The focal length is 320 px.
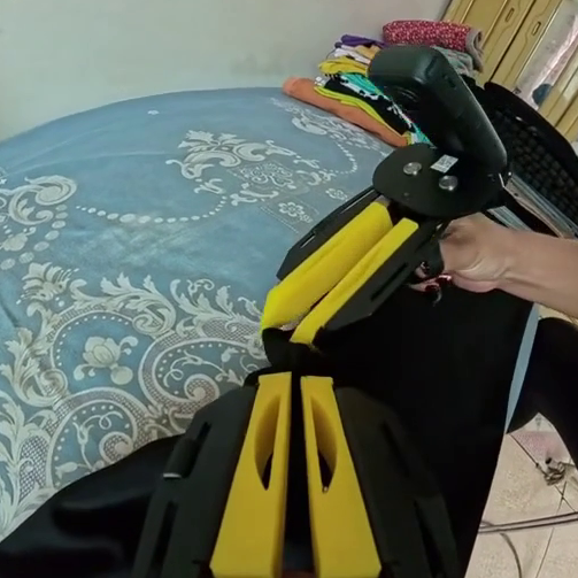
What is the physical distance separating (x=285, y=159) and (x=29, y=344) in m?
0.637

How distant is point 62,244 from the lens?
423 millimetres

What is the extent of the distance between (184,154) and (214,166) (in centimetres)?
7.9

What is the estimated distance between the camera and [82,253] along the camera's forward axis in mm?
417

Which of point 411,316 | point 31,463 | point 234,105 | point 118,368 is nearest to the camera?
point 31,463

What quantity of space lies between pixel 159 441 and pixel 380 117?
45.34 inches

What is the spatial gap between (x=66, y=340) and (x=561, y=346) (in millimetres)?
846

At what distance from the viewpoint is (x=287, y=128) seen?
91.1 centimetres

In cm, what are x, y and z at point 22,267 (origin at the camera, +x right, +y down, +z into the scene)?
(-37.6, -6.1, 38.0)

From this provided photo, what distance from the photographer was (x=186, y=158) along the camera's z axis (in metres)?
0.655

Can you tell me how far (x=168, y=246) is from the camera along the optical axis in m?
0.458

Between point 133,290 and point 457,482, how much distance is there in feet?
1.472

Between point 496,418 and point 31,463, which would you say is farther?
point 496,418

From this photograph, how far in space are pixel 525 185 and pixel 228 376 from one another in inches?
40.19

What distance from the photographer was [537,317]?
608 mm

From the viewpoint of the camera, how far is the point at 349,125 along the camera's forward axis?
1.092m

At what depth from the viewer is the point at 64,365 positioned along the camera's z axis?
0.298 metres

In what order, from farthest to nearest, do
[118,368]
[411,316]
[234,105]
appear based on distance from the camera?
[234,105]
[411,316]
[118,368]

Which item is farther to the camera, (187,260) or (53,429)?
(187,260)

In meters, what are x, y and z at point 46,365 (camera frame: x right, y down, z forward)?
(-0.268, 0.065, 0.292)

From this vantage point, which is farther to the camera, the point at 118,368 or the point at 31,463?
the point at 118,368

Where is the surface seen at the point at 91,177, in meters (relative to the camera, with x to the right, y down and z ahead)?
(-0.367, -0.235, 0.553)

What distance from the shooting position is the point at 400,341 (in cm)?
39.6
